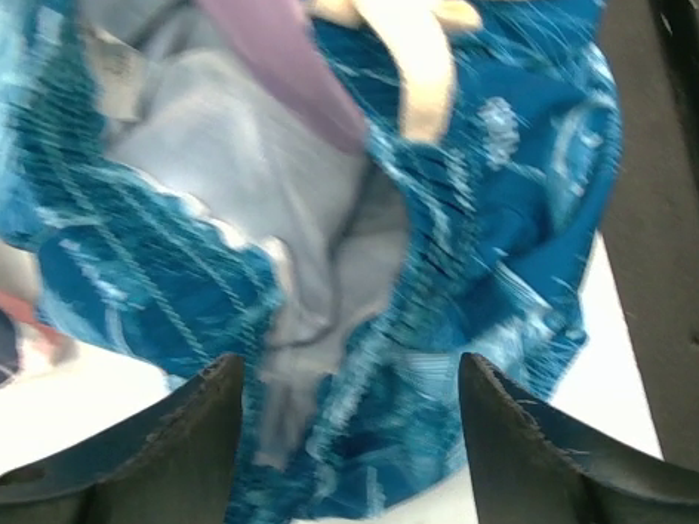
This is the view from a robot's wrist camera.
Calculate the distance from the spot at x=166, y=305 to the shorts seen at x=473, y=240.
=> 10.6 cm
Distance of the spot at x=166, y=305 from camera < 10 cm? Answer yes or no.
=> No
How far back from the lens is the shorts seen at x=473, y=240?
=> 15.6 cm
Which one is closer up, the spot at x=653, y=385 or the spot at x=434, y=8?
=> The spot at x=434, y=8
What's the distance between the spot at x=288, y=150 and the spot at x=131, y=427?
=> 10.6 cm
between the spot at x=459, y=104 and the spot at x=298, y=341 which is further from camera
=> The spot at x=298, y=341
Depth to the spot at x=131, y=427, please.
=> 9.7 cm
